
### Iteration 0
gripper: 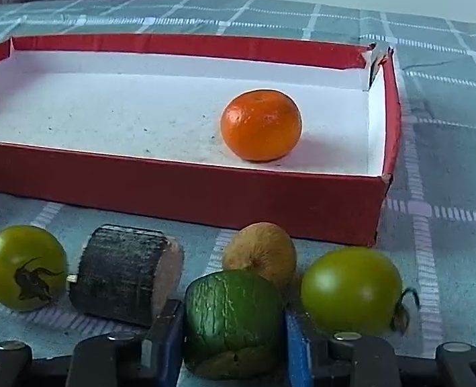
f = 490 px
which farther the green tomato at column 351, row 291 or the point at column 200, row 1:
the point at column 200, row 1
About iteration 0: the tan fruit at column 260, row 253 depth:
18.3 centimeters
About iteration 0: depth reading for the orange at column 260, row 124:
26.8 centimeters

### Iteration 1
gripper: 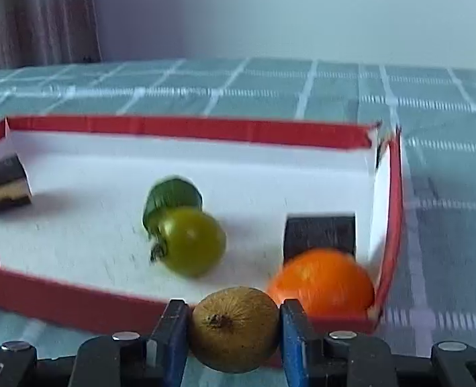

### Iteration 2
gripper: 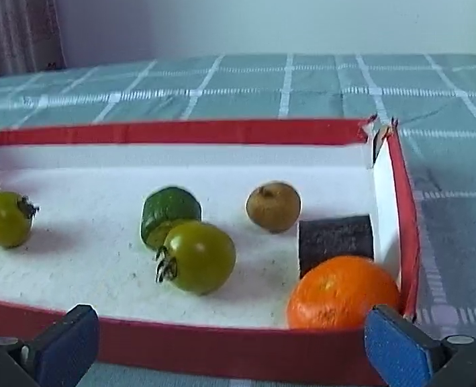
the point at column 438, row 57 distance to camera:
60.2 centimeters
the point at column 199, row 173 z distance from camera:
35.0 centimeters
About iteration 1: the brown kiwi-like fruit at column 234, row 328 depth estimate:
12.5 centimeters
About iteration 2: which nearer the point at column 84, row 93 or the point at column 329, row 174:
the point at column 329, row 174
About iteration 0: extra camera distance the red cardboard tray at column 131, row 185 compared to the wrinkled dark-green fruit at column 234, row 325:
9.8 centimeters
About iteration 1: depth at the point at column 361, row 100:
49.4 centimeters
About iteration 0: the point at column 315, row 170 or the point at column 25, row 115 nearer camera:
the point at column 315, row 170
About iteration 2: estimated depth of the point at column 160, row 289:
24.6 centimeters
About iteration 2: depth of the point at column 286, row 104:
46.6 centimeters
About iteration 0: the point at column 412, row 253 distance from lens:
21.6 centimeters
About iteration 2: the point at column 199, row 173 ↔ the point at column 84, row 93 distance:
28.3 centimeters
